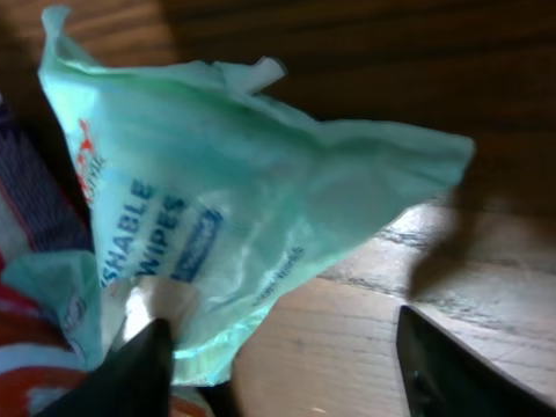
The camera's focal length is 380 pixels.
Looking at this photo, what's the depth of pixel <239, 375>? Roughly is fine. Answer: approx. 16 centimeters
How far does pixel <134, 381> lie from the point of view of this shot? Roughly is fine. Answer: approx. 7 centimeters
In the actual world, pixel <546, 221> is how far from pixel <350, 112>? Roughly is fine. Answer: approx. 5 centimeters
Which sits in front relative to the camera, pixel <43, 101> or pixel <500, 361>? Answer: pixel <500, 361>
